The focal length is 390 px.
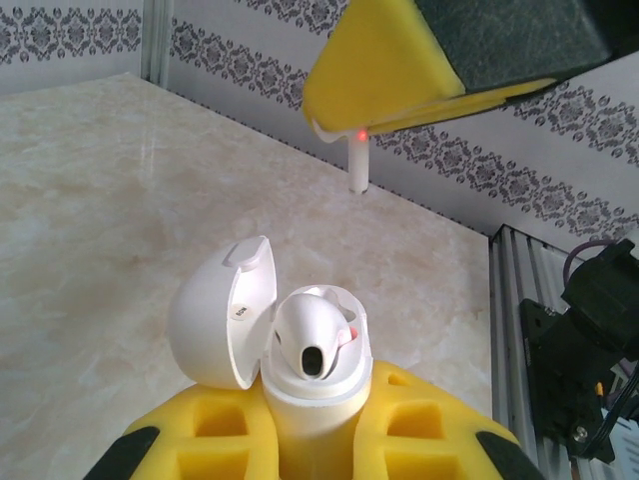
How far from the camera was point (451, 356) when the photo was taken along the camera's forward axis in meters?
0.397

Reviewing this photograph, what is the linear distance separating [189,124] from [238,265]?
0.624 meters

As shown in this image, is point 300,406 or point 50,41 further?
point 50,41

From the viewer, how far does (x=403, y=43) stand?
3.42 inches

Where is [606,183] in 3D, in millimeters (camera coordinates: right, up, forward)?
(456, 93, 603)

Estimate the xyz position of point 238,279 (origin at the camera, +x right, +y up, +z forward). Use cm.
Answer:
(-1.3, -0.6, 7.1)

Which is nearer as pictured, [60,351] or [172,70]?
[60,351]

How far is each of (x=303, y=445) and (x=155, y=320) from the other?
29.2 centimetres

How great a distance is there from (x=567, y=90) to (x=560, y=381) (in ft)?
1.370

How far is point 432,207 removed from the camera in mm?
721

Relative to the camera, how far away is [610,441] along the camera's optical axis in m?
0.360

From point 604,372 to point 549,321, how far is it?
0.102m

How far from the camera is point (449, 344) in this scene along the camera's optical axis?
409mm

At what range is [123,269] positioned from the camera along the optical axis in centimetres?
35.9

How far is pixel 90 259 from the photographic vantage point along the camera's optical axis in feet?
1.171

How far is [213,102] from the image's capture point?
781 mm

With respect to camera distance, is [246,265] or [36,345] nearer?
[246,265]

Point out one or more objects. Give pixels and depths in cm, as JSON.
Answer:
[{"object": "open white charging case", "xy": [318, 385], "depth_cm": 6.5}]
